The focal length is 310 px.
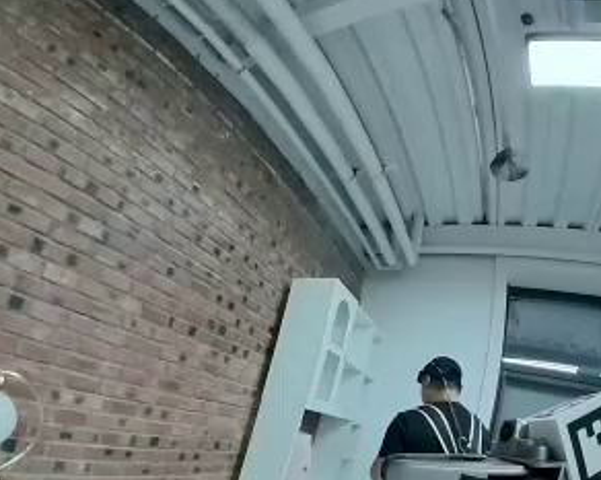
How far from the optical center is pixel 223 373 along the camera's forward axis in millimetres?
1266

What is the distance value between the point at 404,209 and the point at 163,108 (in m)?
2.037

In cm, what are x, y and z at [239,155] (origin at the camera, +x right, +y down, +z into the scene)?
(-27.9, -41.4, 153.8)

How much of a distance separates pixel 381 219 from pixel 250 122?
1.207 metres

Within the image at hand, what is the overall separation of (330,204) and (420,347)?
1.228 m

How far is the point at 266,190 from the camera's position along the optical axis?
5.546 ft

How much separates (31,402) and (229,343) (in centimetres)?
86.9

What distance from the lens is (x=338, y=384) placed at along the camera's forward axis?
1.533 m

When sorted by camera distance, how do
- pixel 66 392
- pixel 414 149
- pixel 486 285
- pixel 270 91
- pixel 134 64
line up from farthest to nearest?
pixel 486 285 → pixel 414 149 → pixel 270 91 → pixel 134 64 → pixel 66 392

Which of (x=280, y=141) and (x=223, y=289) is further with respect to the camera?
(x=280, y=141)

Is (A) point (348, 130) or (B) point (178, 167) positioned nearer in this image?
(B) point (178, 167)

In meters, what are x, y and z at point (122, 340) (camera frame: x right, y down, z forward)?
(-0.590, 0.310, 0.880)

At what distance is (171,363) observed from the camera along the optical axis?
1040 millimetres

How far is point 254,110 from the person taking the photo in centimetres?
164.0

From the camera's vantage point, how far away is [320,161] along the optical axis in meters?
1.920

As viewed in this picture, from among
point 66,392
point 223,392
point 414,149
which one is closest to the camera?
point 66,392

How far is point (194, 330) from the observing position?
1160 mm

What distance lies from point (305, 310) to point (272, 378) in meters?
0.386

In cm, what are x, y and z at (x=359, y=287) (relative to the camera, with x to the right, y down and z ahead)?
(51.1, 39.1, 272.3)

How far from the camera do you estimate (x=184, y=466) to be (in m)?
0.989

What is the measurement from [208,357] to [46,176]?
92.0cm

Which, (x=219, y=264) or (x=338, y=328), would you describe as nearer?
(x=219, y=264)

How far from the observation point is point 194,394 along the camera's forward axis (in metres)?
1.107
